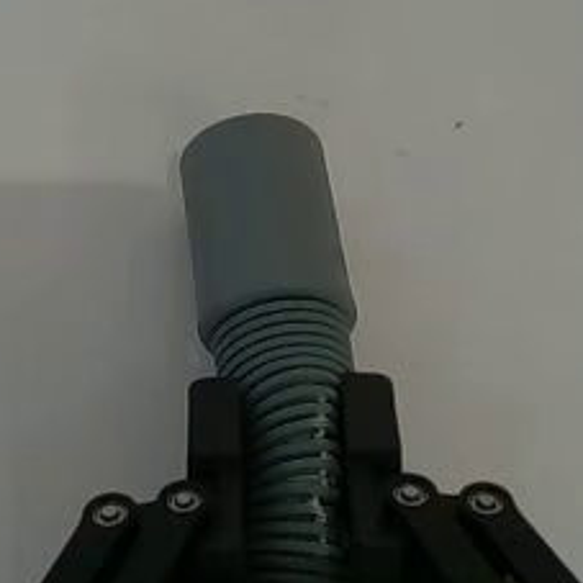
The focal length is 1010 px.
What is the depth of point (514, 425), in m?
0.20
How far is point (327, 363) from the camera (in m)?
0.17
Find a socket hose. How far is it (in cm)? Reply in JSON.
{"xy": [260, 214], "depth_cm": 18.3}
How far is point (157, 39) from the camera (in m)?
0.24
